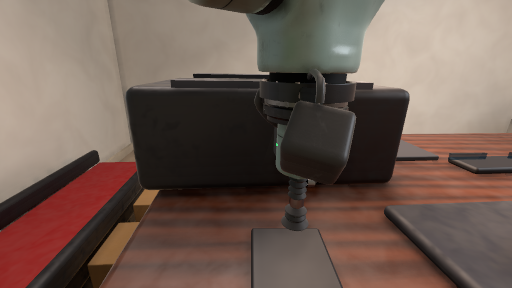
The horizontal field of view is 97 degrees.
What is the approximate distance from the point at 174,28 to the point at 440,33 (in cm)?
314.5

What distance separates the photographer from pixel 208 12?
2466 mm

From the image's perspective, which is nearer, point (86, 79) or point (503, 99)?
point (86, 79)

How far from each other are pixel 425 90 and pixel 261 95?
3631 millimetres

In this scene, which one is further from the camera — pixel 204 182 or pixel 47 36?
pixel 47 36

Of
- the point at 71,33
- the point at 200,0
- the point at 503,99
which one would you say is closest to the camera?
the point at 200,0

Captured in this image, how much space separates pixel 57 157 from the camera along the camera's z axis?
1.67 metres

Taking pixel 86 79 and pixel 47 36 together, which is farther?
pixel 86 79

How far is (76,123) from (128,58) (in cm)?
103.2

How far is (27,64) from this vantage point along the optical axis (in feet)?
4.71

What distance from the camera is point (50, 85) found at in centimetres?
161.4

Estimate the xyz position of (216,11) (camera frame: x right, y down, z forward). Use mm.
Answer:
(-430, -1443, 2469)

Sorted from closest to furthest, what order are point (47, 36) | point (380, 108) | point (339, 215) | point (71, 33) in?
point (339, 215) → point (380, 108) → point (47, 36) → point (71, 33)

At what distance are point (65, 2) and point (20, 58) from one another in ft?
2.27

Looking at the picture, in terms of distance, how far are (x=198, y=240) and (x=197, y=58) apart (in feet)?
8.56

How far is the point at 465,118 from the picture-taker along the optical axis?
10.320 ft

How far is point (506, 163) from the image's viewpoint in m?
0.56

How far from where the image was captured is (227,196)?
429 mm

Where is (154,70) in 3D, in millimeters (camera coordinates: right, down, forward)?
(-1164, -843, 2601)

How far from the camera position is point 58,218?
1.20 m

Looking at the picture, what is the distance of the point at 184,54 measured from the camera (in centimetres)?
257.6

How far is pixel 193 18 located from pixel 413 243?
9.117 feet

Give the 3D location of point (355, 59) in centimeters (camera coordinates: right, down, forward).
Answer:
(6.5, -5.5, 14.8)
